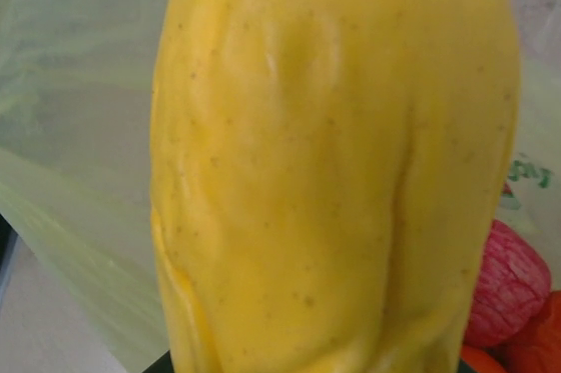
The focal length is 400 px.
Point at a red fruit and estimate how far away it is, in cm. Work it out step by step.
Pixel: (514, 282)
Edge pixels: (501, 342), (524, 241)
Size in pixels = sqrt((524 - 501)^2 + (342 - 241)^2) = 104 px
Physical size ≈ 5.2 cm
Depth = focal length * physical size / size in pixels = 400 * 5.2 / 104 = 20.0 cm
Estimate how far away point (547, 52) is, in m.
0.421
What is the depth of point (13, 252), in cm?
31.6
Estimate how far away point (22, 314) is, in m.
0.286
